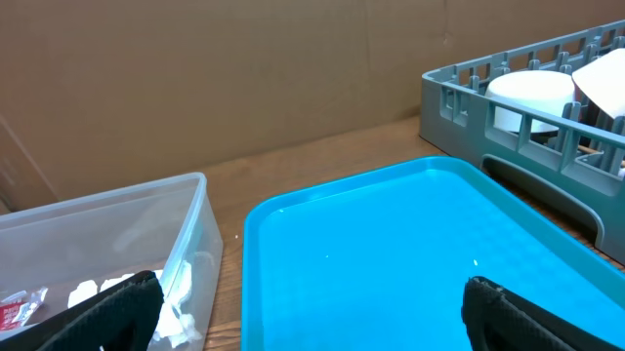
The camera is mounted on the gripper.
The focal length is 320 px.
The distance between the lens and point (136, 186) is 14.1 inches.
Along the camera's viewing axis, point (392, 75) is 23.2 inches out.
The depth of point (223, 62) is 21.3 inches.
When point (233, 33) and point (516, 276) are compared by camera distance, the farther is point (233, 33).
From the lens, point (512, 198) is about 13.4 inches away.
